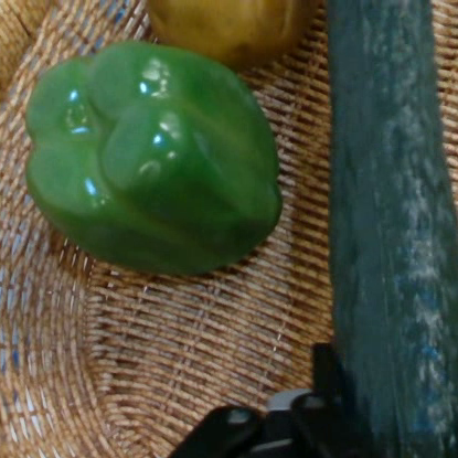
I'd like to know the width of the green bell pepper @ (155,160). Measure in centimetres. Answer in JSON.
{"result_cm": 8.7}
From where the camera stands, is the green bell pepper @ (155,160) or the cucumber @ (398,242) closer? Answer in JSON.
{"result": "cucumber"}
